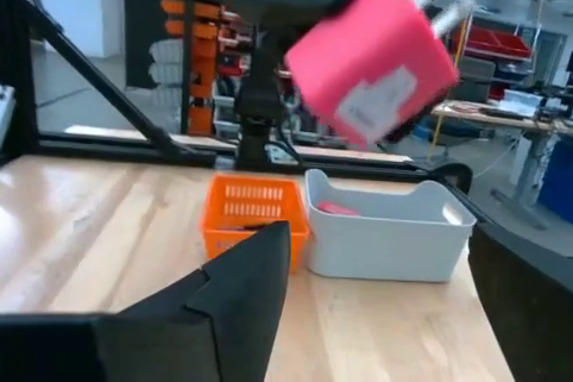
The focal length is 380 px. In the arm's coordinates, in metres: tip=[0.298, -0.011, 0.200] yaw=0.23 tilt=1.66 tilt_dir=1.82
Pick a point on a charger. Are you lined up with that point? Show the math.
Charger: pixel (367, 60)
Going straight down, the gripper lands: below the picture
Gap right in the picture ≈ -0.009 m
Gap up in the picture ≈ 0.032 m
Picture right, in the arm's axes = (cos(yaw), sin(yaw)) = (cos(0.23), sin(0.23)) = (0.974, 0.228)
Picture up, in the arm's axes = (-sin(yaw), cos(yaw)) = (-0.228, 0.974)
Move = gap right · picture right + gap up · picture up = -0.009 · (0.974, 0.228) + 0.032 · (-0.228, 0.974) = (-0.016, 0.029) m
New position = tip + move = (0.298, -0.011) + (-0.016, 0.029) = (0.282, 0.018) m
Distance to move = √((-0.016)² + 0.029²) = 0.033 m
Lined up (within 0.02 m)? 0.033 ≥ 0.02, so no
